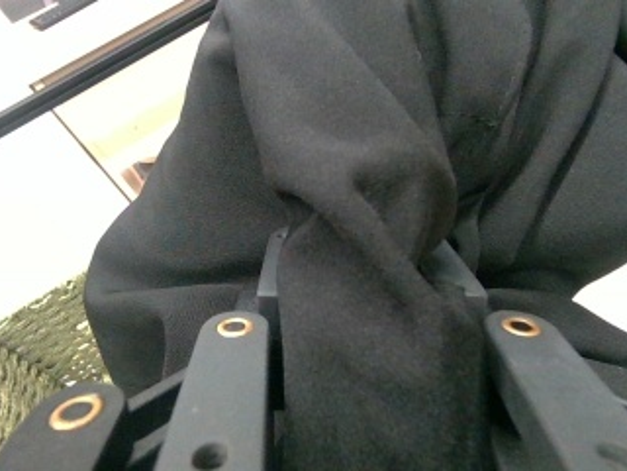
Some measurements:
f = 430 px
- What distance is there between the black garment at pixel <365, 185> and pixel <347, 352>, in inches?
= 1.2
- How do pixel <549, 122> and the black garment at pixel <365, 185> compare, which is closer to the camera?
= black garment at pixel <365, 185>
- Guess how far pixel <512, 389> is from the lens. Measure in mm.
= 63
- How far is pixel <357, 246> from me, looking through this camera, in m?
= 0.079
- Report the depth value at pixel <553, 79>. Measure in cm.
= 11.0
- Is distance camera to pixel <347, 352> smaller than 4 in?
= yes
